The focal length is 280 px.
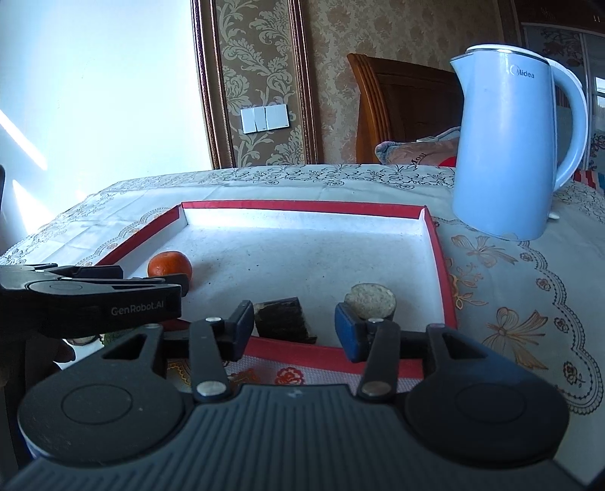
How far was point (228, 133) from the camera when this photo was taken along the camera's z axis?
35.90 inches

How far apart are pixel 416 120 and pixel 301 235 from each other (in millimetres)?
1193

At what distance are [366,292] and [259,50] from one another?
3.237 ft

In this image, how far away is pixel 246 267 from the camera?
0.914 feet

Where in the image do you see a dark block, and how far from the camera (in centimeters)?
(284, 320), 15.8 centimeters

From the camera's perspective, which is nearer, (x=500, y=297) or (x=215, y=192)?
(x=500, y=297)

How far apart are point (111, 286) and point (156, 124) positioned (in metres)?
0.904

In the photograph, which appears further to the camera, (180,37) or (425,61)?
(425,61)

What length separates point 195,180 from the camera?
2.022 feet

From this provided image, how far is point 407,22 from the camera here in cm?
109.5

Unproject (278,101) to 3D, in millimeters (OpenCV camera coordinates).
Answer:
(-56, -510, 950)

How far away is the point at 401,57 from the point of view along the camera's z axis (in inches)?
45.82

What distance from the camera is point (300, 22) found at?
2.785ft

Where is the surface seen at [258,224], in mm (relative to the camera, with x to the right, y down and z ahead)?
(-44, -19, 349)

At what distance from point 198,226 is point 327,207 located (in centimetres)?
18.0

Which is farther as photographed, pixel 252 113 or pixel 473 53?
pixel 252 113

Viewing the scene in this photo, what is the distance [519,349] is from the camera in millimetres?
142

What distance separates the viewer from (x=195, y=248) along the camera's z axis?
0.325 meters
